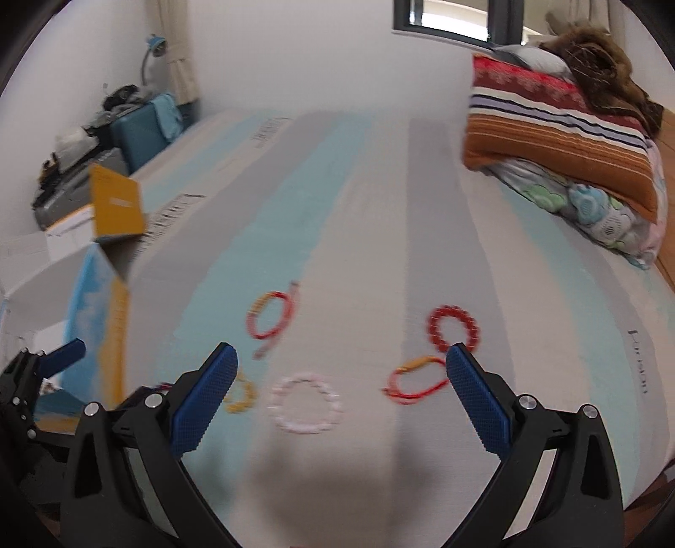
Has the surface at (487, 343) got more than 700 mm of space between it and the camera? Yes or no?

No

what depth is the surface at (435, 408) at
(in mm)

239 mm

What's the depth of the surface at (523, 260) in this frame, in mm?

412 mm

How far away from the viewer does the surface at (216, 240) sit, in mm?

428 mm

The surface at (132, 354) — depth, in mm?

260 mm

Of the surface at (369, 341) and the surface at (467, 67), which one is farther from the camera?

The surface at (467, 67)

